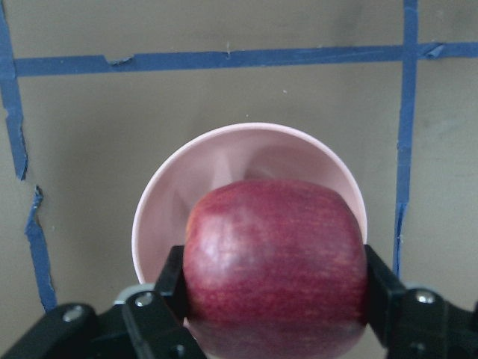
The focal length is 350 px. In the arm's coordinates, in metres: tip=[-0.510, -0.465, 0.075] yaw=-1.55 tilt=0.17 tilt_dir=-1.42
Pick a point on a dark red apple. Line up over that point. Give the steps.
Dark red apple: pixel (275, 262)
Going straight down, the gripper lands at: (270, 263)
Error right in the image ≈ -0.008 m
Error up in the image ≈ 0.021 m
Image right, in the arm's axes = (cos(yaw), sin(yaw)) = (cos(-1.55), sin(-1.55)) = (0.021, -1.000)
Image up, in the arm's axes = (-sin(yaw), cos(yaw)) = (1.000, 0.021)
Move = error right × image right + error up × image up = -0.008 × (0.021, -1.000) + 0.021 × (1.000, 0.021) = (0.021, 0.008) m
Target = tip + move = (-0.510, -0.465) + (0.021, 0.008) = (-0.489, -0.457) m
Length of the move = √(0.021² + 0.008²) = 0.022 m
Lined up already (within 0.02 m)? 0.022 ≥ 0.02, so no
